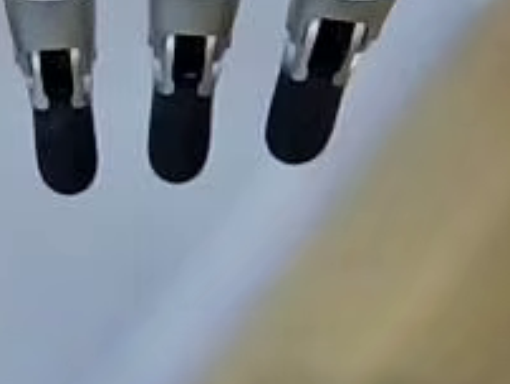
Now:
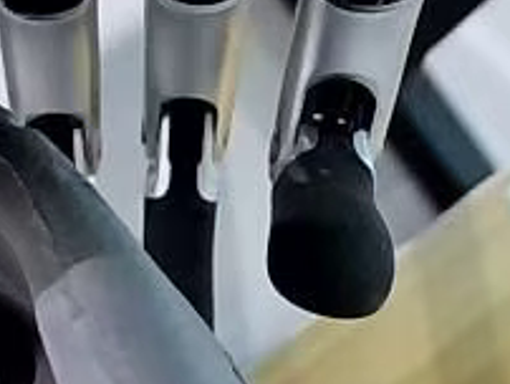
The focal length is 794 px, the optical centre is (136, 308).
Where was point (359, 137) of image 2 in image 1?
moved
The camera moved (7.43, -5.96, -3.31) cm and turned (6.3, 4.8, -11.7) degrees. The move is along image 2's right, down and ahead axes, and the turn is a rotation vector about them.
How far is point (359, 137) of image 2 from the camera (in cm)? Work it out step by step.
Match in image 1: it moved, so can't triangulate
Depth by eye ≈ 13.8 cm
